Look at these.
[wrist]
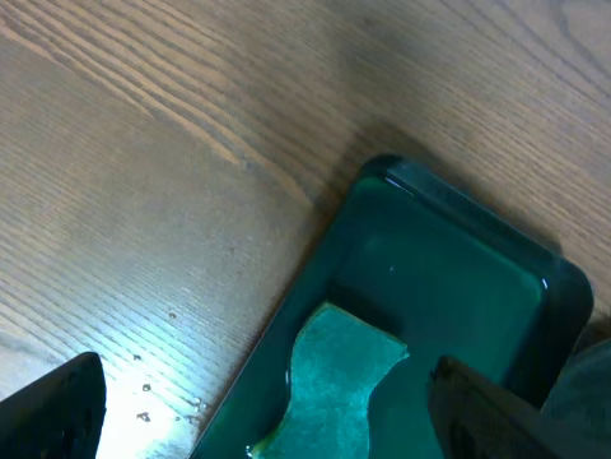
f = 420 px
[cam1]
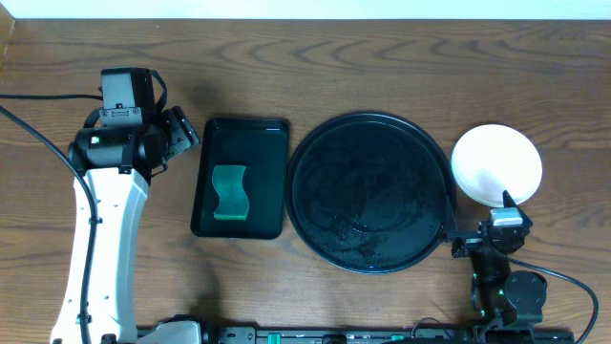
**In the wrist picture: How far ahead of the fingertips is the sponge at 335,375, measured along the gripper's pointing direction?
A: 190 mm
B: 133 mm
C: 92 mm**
B

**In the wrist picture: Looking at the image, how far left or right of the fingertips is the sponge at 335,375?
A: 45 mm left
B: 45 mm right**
B

